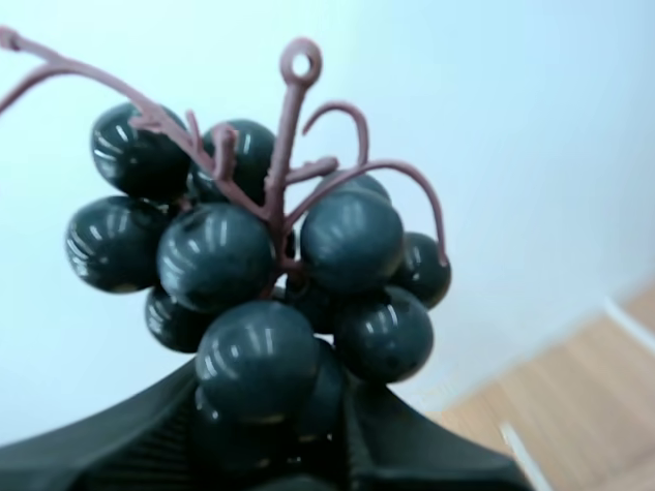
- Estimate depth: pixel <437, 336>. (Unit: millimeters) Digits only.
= 406
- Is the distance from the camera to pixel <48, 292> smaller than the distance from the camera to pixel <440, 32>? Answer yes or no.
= no
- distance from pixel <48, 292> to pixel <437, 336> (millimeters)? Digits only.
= 350
